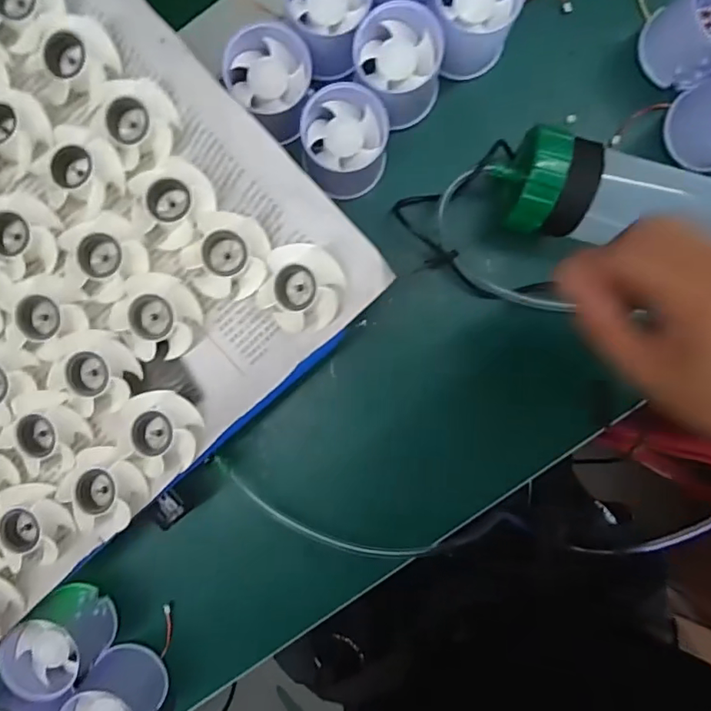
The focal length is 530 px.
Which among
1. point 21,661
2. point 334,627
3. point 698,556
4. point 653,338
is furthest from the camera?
point 698,556

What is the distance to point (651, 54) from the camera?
367mm

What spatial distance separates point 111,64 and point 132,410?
18.0 centimetres

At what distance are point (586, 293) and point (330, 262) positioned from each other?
123 millimetres

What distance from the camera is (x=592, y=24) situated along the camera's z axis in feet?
1.236

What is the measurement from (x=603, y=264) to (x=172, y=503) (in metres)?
0.276

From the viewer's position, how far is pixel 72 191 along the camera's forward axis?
271 mm

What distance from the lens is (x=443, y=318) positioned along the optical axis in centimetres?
38.2

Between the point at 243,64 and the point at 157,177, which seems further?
the point at 243,64

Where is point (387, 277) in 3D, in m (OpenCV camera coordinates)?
(0.016, -0.040, 0.277)

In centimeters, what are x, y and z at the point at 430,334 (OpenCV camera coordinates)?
(5.3, -1.4, 38.5)

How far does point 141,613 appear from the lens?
1.205 ft

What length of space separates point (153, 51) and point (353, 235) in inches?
5.47

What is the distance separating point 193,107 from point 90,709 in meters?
0.376

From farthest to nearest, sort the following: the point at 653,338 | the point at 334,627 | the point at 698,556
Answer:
the point at 698,556 → the point at 334,627 → the point at 653,338

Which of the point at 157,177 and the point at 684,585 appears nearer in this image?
the point at 157,177

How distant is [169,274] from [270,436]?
0.142 meters

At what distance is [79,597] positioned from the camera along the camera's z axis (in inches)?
13.85

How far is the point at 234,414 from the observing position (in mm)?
281

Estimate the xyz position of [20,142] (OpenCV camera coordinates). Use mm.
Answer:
(-171, -108, 269)

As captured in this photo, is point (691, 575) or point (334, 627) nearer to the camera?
point (334, 627)

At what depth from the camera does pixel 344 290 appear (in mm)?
275

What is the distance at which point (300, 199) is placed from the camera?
0.896ft
